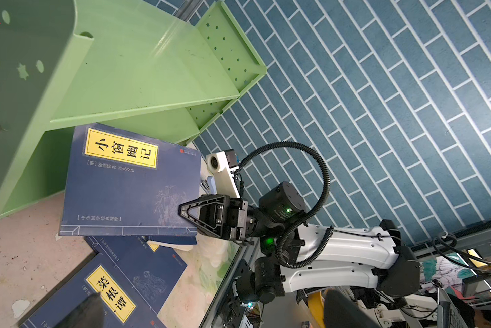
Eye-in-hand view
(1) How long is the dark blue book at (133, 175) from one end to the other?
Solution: about 17.5 cm
